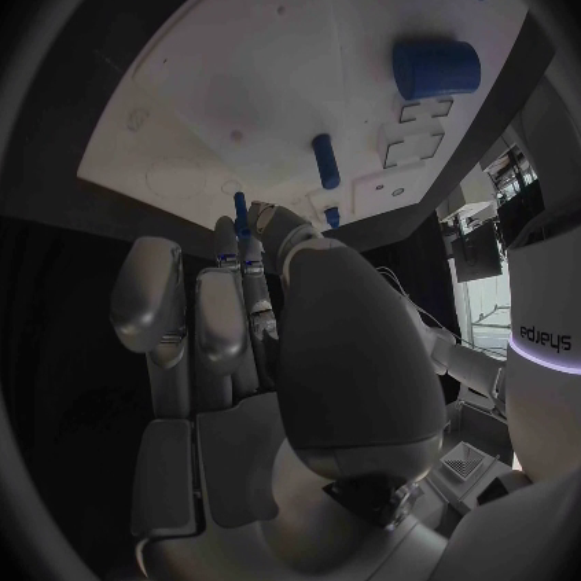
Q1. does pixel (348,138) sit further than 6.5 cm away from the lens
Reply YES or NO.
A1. YES

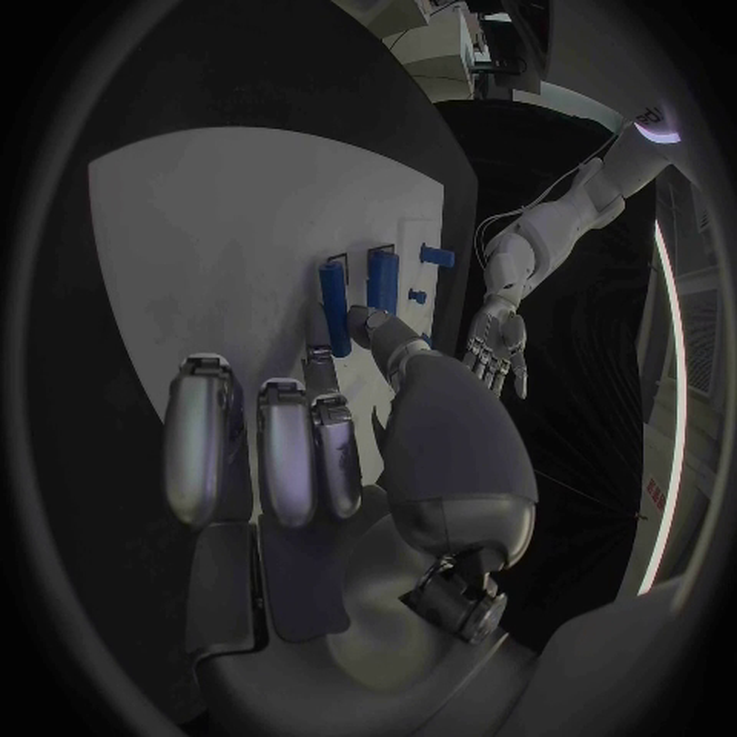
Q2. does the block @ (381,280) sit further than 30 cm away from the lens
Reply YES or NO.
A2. NO

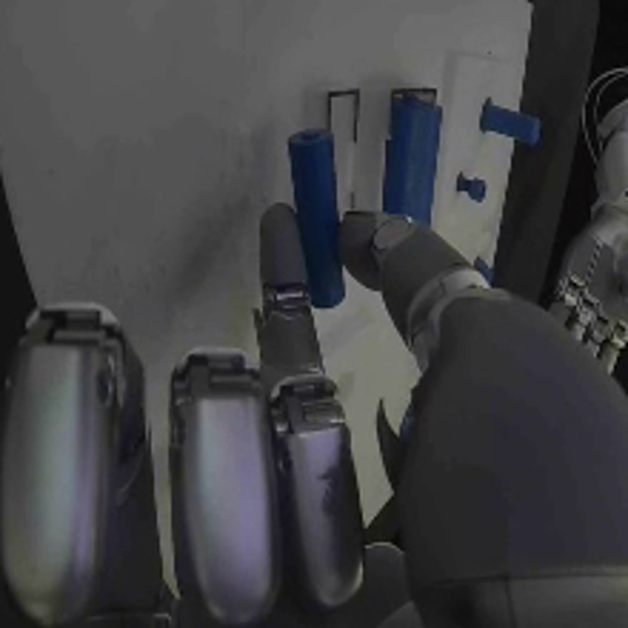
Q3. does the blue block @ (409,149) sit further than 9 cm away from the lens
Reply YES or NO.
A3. YES

